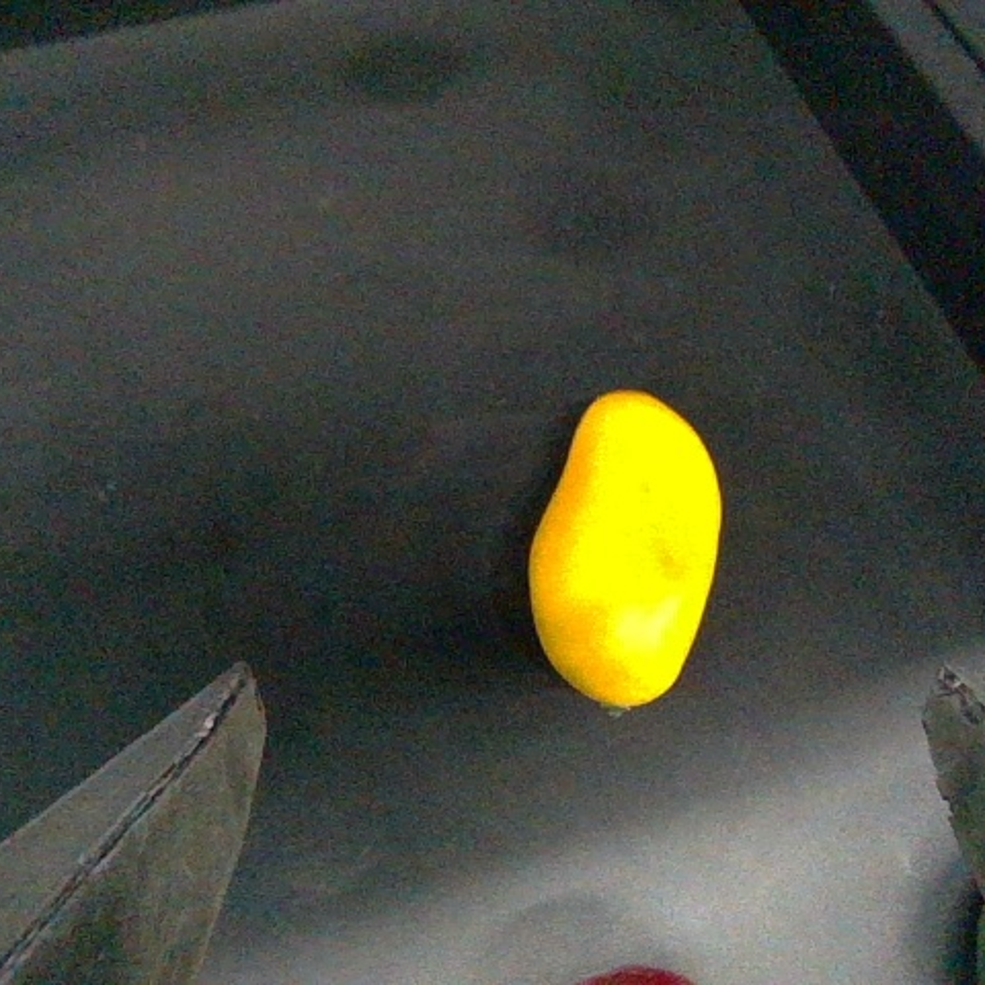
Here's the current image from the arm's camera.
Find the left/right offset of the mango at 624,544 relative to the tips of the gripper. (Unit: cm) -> right by 2.9
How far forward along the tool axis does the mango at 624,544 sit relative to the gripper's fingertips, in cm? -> 14.9
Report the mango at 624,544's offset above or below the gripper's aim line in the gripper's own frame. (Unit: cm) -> down by 7.6
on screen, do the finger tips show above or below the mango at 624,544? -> below
